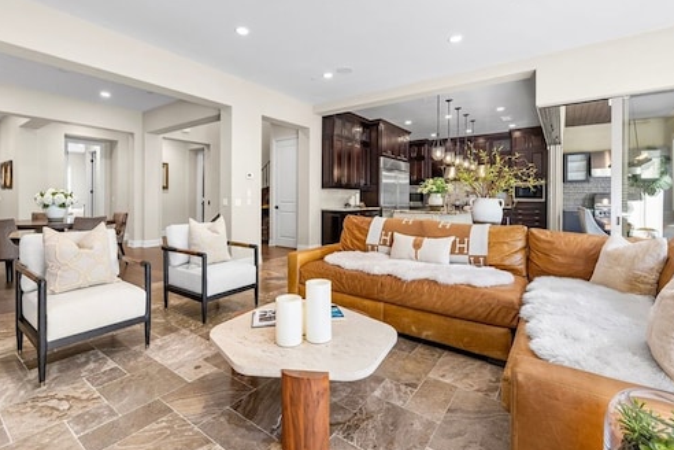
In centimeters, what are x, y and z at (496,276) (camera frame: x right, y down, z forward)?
(119, 38, 266)

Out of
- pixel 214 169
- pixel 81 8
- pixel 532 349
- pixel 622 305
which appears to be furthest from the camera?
pixel 214 169

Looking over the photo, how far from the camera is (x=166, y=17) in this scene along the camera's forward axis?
11.3 feet

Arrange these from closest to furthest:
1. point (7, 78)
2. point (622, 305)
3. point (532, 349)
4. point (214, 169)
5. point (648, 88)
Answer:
point (532, 349)
point (622, 305)
point (648, 88)
point (7, 78)
point (214, 169)

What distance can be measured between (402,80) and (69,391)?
533 cm

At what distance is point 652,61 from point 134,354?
224 inches

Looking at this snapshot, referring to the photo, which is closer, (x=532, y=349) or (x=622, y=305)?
(x=532, y=349)

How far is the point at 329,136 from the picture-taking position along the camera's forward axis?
6.98 m

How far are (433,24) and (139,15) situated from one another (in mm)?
3023

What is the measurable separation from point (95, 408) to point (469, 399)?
2019 mm

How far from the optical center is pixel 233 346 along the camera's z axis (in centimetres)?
166

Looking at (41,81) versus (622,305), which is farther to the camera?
(41,81)

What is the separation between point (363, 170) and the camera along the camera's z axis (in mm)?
7897

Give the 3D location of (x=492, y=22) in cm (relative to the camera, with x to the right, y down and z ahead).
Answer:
(159, -208, 363)

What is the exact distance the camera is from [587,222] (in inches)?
180

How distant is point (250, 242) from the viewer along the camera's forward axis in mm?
5672

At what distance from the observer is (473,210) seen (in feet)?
12.9

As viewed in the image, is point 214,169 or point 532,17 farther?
point 214,169

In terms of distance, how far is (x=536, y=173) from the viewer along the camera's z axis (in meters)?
8.66

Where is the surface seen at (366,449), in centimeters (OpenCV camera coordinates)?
(13, 100, 157)

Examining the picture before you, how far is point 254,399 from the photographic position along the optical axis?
1.92 meters

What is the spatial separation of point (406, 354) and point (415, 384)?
396 millimetres

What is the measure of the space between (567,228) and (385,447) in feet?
16.7
